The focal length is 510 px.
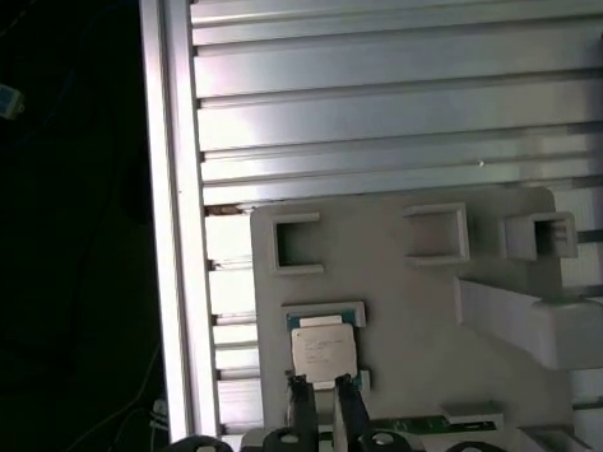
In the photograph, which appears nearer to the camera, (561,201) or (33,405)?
(561,201)

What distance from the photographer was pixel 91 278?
116.7 cm

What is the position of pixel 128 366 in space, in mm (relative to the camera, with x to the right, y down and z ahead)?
(-408, 329, 1171)

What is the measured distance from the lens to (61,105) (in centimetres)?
116.3

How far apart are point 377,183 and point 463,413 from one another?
0.17 metres

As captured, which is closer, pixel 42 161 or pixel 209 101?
pixel 209 101

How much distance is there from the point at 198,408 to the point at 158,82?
0.790 feet

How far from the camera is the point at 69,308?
1.17 m

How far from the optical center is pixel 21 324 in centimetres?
116.4

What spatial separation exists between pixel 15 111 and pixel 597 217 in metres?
1.22

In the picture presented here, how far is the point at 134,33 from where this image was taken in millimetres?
1166

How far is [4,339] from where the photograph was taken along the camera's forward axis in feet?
3.82

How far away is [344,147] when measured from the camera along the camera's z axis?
37.0cm

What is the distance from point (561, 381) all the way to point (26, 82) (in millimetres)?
1243

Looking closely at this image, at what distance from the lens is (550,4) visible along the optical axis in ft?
1.22

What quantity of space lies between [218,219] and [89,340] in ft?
3.13

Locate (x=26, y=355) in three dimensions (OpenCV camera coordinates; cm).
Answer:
(-65.3, 30.9, 116.5)

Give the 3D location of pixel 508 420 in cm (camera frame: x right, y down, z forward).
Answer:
(14.5, 13.7, 36.2)

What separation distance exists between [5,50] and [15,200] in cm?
36.2

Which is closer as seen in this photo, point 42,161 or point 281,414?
point 281,414

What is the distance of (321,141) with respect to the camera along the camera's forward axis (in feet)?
1.21
